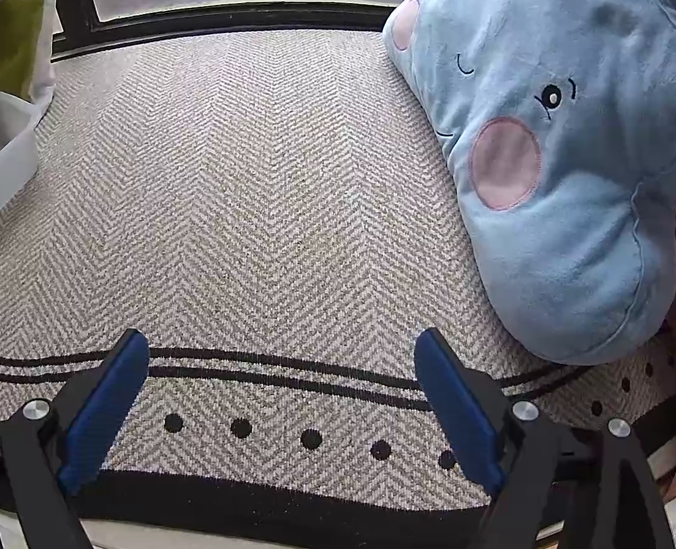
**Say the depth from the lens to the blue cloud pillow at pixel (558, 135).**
209 millimeters.

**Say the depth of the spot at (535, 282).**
227 millimeters.

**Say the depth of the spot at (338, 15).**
525 millimeters.

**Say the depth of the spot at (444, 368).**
103 millimeters.

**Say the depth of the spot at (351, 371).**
262 millimeters.

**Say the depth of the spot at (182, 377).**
245 millimeters.

